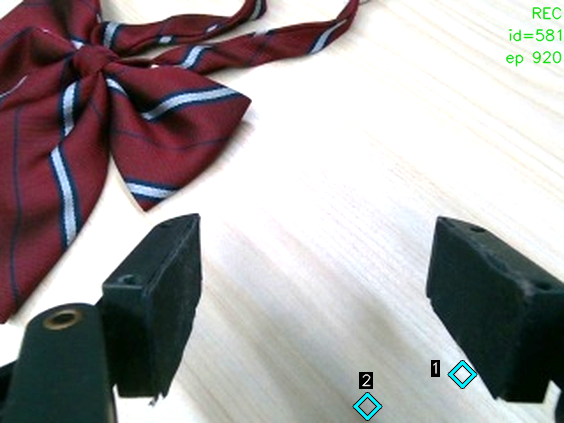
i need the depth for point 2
approx. 0.115 m
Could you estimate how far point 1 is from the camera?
approx. 0.119 m
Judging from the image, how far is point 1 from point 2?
approx. 0.032 m
